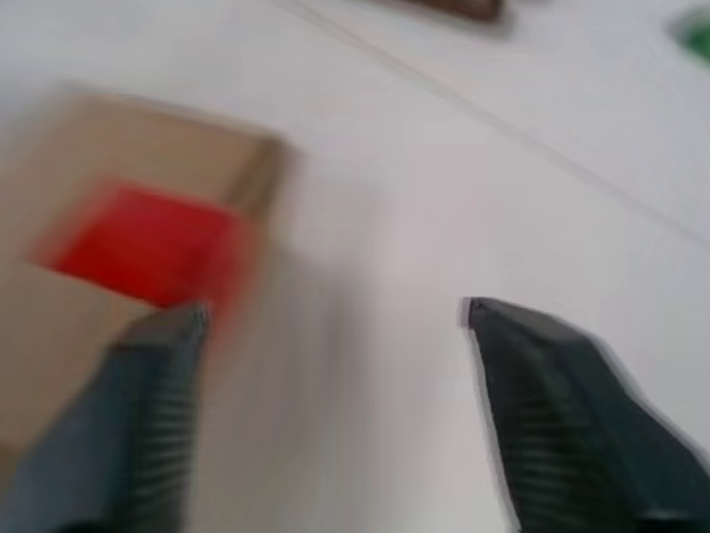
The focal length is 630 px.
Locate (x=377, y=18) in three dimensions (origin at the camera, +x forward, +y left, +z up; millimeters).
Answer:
(500, -18, 199)

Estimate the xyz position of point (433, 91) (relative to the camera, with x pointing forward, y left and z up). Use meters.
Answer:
(0.422, -0.052, 0.118)

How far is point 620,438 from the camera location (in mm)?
65

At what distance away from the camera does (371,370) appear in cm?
24.1

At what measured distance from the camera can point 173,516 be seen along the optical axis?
7.2 centimetres

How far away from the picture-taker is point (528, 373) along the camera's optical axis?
0.078 meters

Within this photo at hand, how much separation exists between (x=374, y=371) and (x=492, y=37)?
35.8 cm

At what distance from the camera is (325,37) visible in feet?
1.536

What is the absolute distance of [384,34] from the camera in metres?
0.483

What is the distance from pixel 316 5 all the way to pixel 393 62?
0.098 meters

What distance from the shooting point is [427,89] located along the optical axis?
423 millimetres

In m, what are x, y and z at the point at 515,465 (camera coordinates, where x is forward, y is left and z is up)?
(0.083, -0.021, -0.026)

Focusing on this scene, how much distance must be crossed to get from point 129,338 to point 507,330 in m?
0.050

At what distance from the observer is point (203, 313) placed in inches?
3.83

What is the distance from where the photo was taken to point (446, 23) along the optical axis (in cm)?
50.9
